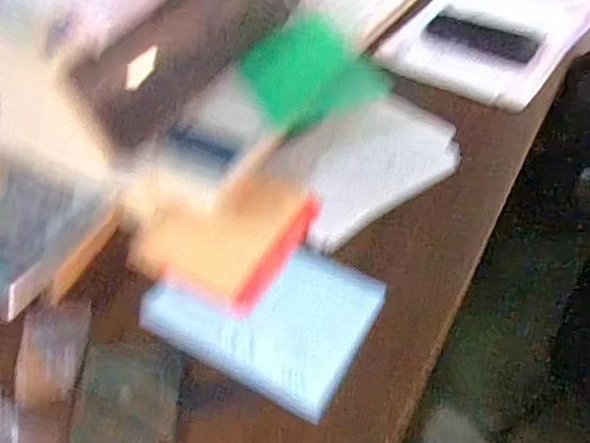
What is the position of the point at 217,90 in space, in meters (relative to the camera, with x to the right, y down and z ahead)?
(-0.093, -0.156, 0.654)

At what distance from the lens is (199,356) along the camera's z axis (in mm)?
495

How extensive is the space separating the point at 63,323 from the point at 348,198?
1.030 ft

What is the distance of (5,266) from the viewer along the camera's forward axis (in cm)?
52.9

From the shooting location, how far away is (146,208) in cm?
56.0

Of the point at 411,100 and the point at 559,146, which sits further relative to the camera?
the point at 559,146

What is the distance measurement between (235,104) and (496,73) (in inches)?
13.56

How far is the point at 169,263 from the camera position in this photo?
54.7cm

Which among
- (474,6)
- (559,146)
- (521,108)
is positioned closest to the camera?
(521,108)

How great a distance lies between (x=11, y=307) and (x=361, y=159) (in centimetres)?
39.2

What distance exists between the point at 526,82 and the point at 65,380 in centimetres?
63.1

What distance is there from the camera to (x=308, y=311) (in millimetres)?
509

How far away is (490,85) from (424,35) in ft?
0.439

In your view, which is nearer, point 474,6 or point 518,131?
point 518,131

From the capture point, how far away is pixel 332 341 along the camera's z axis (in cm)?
48.9

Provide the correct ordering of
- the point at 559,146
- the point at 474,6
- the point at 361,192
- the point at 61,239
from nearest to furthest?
the point at 61,239 → the point at 361,192 → the point at 474,6 → the point at 559,146

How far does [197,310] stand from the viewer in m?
0.526

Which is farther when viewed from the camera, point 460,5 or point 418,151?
point 460,5

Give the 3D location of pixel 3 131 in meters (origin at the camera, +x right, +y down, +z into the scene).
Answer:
(-0.333, -0.102, 0.627)

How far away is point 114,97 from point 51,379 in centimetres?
31.7

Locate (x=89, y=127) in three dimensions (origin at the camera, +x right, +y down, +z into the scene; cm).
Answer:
(-20.3, -9.3, 54.2)

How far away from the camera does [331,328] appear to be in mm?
497

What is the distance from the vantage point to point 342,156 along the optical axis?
0.639 m
